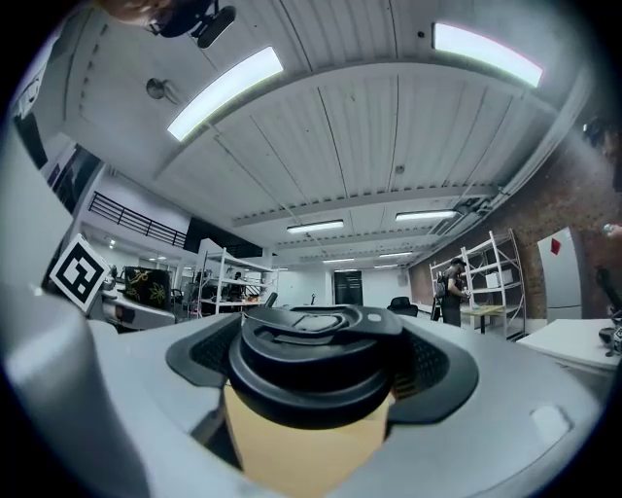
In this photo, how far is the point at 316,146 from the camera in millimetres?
1482

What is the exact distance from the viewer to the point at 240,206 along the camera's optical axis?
103.16 inches

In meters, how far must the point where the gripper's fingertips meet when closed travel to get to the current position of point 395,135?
1.932

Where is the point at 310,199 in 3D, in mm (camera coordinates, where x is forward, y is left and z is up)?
(2484, 70, 825)

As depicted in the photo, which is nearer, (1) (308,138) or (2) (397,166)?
(1) (308,138)

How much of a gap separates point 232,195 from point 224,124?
1.429 metres

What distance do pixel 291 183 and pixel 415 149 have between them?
1742 millimetres

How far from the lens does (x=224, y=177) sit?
1.860m

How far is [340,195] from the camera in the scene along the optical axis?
234.6 centimetres

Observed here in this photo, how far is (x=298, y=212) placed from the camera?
8.524 feet

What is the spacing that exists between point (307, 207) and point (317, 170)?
80.8cm

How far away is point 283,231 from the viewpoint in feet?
12.288

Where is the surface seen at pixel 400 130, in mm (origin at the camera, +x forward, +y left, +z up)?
(1186, -921, 1243)

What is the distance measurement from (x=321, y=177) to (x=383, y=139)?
95.2cm

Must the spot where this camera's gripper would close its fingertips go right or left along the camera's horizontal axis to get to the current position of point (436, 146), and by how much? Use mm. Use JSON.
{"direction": "right", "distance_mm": 1491}

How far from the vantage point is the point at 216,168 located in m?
1.672

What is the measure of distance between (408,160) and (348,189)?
97.0 centimetres

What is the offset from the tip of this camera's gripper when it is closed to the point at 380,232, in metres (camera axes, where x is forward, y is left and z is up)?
(3.703, -1.814, 0.443)

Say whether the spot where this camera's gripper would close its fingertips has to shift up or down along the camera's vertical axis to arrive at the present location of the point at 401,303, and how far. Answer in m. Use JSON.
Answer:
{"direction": "down", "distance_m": 0.774}

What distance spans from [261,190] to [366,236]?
2933 mm

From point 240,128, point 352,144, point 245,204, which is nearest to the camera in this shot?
point 240,128

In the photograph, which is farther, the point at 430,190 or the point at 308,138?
the point at 430,190

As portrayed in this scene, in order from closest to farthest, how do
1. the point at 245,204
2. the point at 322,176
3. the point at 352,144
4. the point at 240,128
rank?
the point at 240,128 → the point at 352,144 → the point at 322,176 → the point at 245,204

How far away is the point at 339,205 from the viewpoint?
2.387 metres

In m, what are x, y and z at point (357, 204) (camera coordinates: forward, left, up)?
(2.296, -0.697, 0.694)

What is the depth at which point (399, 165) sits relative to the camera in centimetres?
166.3

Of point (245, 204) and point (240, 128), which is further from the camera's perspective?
point (245, 204)
